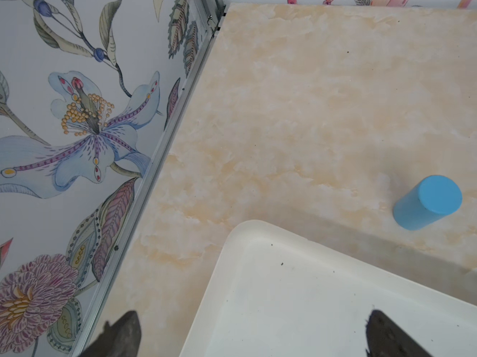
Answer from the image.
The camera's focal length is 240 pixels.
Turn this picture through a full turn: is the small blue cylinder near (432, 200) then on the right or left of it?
right
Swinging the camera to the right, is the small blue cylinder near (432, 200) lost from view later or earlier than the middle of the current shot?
later
